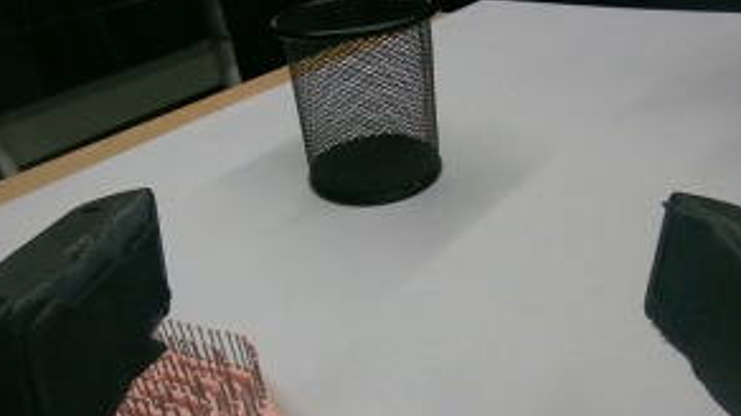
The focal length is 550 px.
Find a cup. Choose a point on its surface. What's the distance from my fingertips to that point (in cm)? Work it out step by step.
Where the fingertips would meet: at (419, 248), depth: about 11.2 cm
Cup: at (354, 36), depth: about 26.2 cm
Ahead = object depth - fingertip depth = 26.2 - 11.2 = 15.0 cm
Right of the fingertips: about -1.8 cm
Down from the fingertips: about -9.8 cm
Distance = sqrt(ahead^2 + right^2 + down^2) = sqrt(15.0^2 + (-1.8)^2 + (-9.8)^2) = 18.0 cm
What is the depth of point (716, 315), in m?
0.077
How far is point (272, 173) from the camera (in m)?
0.365
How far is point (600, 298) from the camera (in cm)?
23.4
